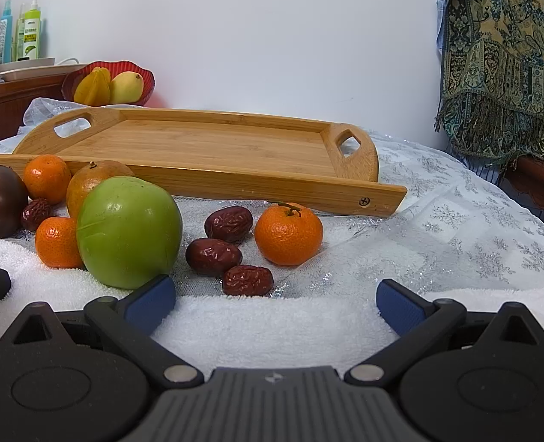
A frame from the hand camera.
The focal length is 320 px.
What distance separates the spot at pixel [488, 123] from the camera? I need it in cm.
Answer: 58.4 cm, roughly.
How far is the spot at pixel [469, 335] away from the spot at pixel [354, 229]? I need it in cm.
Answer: About 14.7 cm.
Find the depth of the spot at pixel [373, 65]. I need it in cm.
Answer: Approximately 69.4 cm.
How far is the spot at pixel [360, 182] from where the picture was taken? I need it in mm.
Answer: I'd say 225 mm.
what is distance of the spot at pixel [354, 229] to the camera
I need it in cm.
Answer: Close to 22.2 cm.
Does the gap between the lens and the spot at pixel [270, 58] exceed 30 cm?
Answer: Yep
